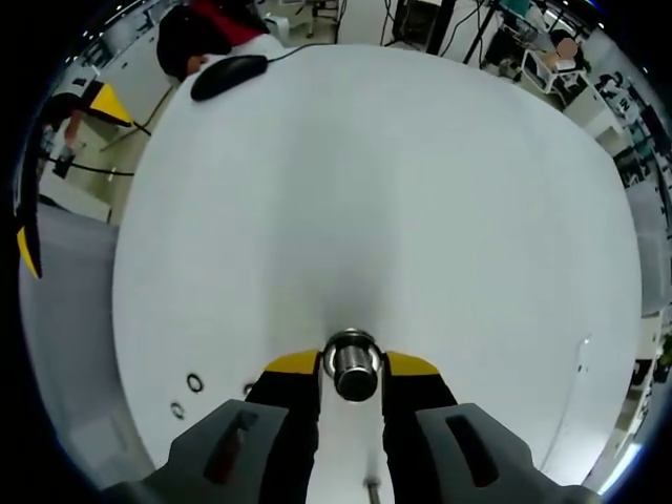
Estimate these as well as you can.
Range to the surface at (200,417), in cm? Digits only.

12.8

What is the distance between the camera and the surface at (414,332), in cm? Digits only.

14.7

Looking at this photo, what's the depth of the surface at (379,110), in cm? Digits only.

18.3

How far from the camera would you say the surface at (219,370) is, in cm? Digits only.

13.8

How far does the camera sit from the surface at (295,336), in cm? Digits only.

14.5

